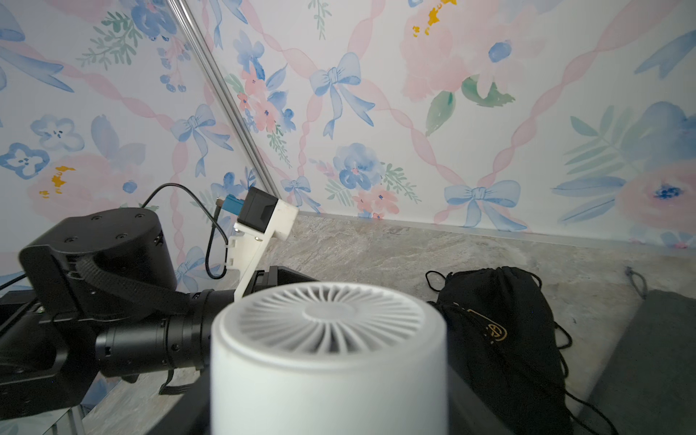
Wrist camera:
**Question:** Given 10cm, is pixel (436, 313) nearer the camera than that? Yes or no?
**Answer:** Yes.

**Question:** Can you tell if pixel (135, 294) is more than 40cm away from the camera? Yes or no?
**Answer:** No.

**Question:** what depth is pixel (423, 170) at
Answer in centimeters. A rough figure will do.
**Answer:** 56cm.

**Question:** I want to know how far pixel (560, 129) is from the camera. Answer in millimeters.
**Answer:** 394mm.

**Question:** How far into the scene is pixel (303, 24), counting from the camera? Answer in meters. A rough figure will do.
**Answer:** 0.55m.

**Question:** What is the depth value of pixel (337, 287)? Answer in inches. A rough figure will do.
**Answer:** 4in.

